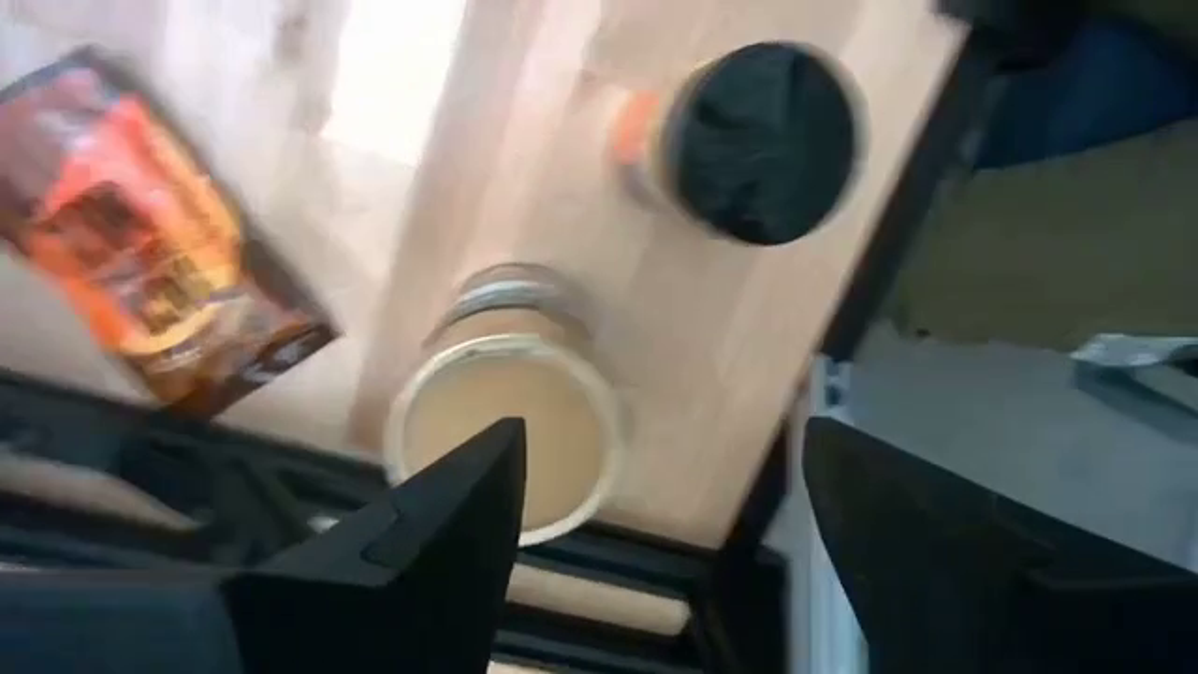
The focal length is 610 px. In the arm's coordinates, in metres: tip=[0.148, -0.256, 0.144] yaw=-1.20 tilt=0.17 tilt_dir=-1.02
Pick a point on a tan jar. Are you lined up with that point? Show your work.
Tan jar: pixel (560, 424)
Spot straight below the gripper: (567, 276)
Gap right in the picture ≈ -0.014 m
Gap up in the picture ≈ -0.014 m
Picture right, in the arm's axes = (cos(yaw), sin(yaw)) = (cos(-1.20), sin(-1.20)) = (0.362, -0.932)
Picture up, in the arm's axes = (-sin(yaw), cos(yaw)) = (0.932, 0.362)
Move = gap right × picture right + gap up × picture up = -0.014 × (0.362, -0.932) + (-0.014) × (0.932, 0.362) = (-0.018, 0.008) m
Goal = tip + move = (0.148, -0.256) + (-0.018, 0.008) = (0.130, -0.248) m
Distance to move = √((-0.018)² + 0.008²) = 0.01970 m
Lined up (within 0.02 m)? 0.01970 < 0.02, so yes
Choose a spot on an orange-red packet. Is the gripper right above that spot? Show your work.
Orange-red packet: pixel (161, 236)
Spot straight below the gripper: (567, 276)
Gap right in the picture ≈ -0.148 m
Gap up in the picture ≈ 0.021 m
Picture right, in the arm's axes = (cos(yaw), sin(yaw)) = (cos(-1.20), sin(-1.20)) = (0.362, -0.932)
Picture up, in the arm's axes = (-sin(yaw), cos(yaw)) = (0.932, 0.362)
Move = gap right × picture right + gap up × picture up = -0.148 × (0.362, -0.932) + 0.021 × (0.932, 0.362) = (-0.034, 0.146) m
Goal = tip + move = (0.148, -0.256) + (-0.034, 0.146) = (0.114, -0.110) m
Distance to move = √((-0.034)² + 0.146²) = 0.150 m
Lined up (within 0.02 m)? 0.150 ≥ 0.02, so no
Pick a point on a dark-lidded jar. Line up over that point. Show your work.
Dark-lidded jar: pixel (760, 139)
Spot straight below the gripper: (567, 276)
Gap right in the picture ≈ 0.031 m
Gap up in the picture ≈ 0.052 m
Picture right, in the arm's axes = (cos(yaw), sin(yaw)) = (cos(-1.20), sin(-1.20)) = (0.362, -0.932)
Picture up, in the arm's axes = (-sin(yaw), cos(yaw)) = (0.932, 0.362)
Move = gap right × picture right + gap up × picture up = 0.031 × (0.362, -0.932) + 0.052 × (0.932, 0.362) = (0.060, -0.010) m
Goal = tip + move = (0.148, -0.256) + (0.060, -0.010) = (0.208, -0.266) m
Distance to move = √(0.060² + (-0.010)²) = 0.061 m
Lined up before the move (within 0.02 m)? 0.061 ≥ 0.02, so no
